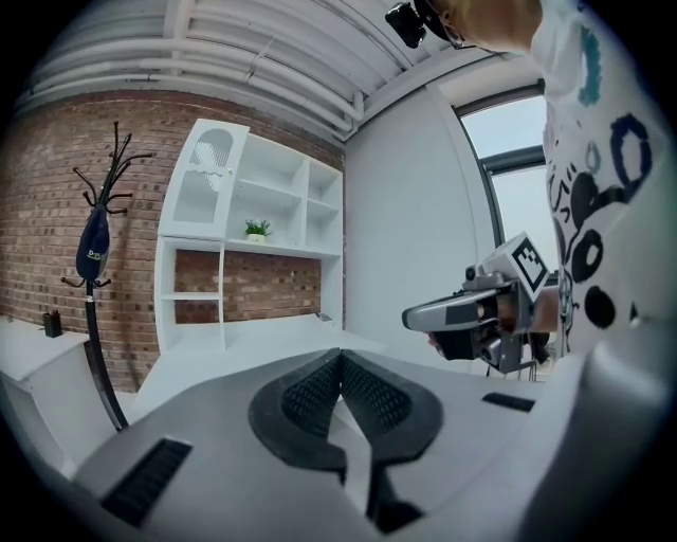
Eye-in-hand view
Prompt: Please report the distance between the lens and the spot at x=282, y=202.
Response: Approximately 954 mm.

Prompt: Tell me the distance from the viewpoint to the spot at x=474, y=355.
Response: Around 159 mm.

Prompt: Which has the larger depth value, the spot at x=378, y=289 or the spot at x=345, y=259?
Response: The spot at x=345, y=259 sits farther back.

